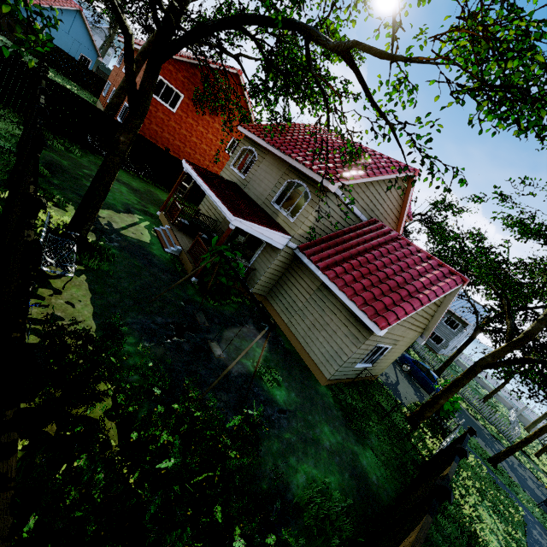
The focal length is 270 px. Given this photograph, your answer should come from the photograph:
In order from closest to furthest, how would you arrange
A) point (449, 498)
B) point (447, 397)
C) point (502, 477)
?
1. point (449, 498)
2. point (447, 397)
3. point (502, 477)

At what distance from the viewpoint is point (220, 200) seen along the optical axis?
34.9ft

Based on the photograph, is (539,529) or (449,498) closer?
(449,498)

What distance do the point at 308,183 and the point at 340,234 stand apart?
290cm

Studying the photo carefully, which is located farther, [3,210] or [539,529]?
[539,529]

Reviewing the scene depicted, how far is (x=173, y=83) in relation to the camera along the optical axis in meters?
19.8

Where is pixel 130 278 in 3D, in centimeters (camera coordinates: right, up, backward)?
(-445, -15, -851)

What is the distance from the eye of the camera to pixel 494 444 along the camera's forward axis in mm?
21156

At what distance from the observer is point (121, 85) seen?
16.5 m

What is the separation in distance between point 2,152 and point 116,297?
7432mm

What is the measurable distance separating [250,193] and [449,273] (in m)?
10.1

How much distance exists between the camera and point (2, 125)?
1138cm

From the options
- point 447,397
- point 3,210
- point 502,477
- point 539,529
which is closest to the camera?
point 3,210

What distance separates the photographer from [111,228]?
33.5 feet

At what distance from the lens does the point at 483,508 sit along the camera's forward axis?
436 inches

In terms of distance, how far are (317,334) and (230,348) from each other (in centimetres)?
409

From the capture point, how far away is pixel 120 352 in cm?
604

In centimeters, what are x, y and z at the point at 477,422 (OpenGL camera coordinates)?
(1738, -1271, -2331)

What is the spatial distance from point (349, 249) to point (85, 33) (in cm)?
4427

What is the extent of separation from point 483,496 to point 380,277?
1091 centimetres

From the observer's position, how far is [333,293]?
11367 mm

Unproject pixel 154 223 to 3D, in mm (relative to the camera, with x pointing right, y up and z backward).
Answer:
(-5739, 2407, -13164)

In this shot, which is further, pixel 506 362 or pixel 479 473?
pixel 479 473
